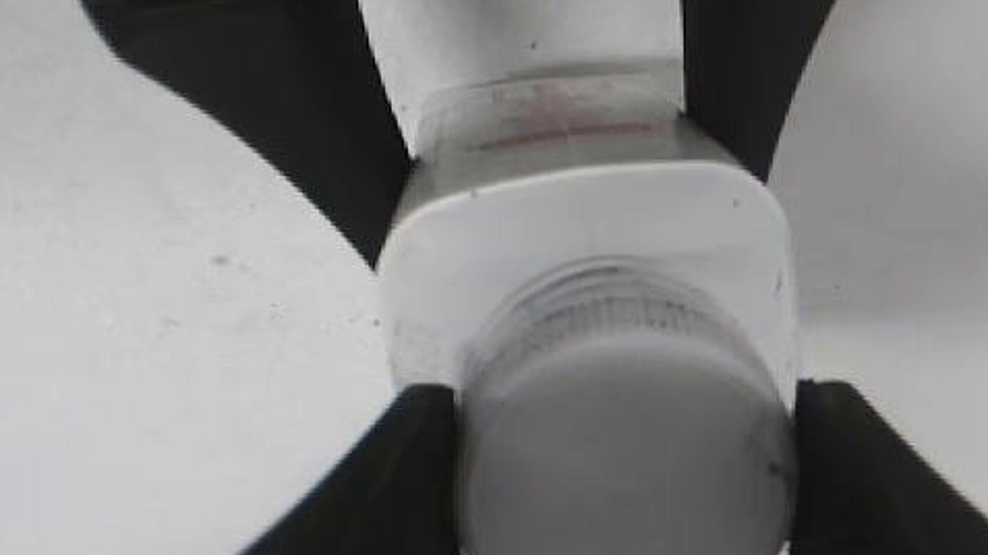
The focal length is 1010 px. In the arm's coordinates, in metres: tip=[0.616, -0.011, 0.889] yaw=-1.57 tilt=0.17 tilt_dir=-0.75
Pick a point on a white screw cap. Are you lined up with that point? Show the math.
White screw cap: pixel (618, 504)
Spot straight below the gripper: (628, 461)
Error right in the picture ≈ -0.002 m
Error up in the picture ≈ -0.001 m
Picture right, in the arm's axes = (cos(yaw), sin(yaw)) = (cos(-1.57), sin(-1.57)) = (0.001, -1.000)
Picture up, in the arm's axes = (-sin(yaw), cos(yaw)) = (1.000, 0.001)
Move = error right × picture right + error up × picture up = -0.002 × (0.001, -1.000) + (-0.001) × (1.000, 0.001) = (-0.001, 0.002) m
Target = tip + move = (0.616, -0.011) + (-0.001, 0.002) = (0.615, -0.009) m
Distance to move = √((-0.001)² + 0.002²) = 0.002 m
Lined up (within 0.02 m)? 0.002 < 0.02, so yes
